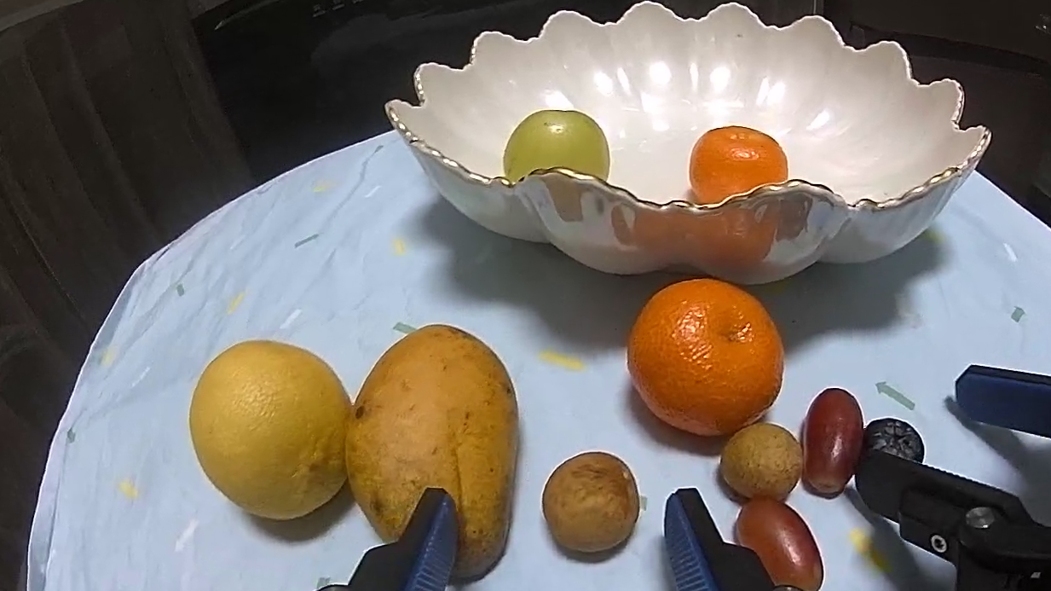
**Compute the depth of the small brown round longan-like fruit @ (590, 502) in camera coordinates. (Unit: cm)**
About 12.5 centimetres

**Teleop here, how wide is the small brown round longan-like fruit @ (590, 502) so I can set the jaws? (Unit: cm)**
About 2.5 centimetres

**The yellow-brown mango @ (436, 437) is how far from the camera? (Unit: cm)**
About 13.1 centimetres

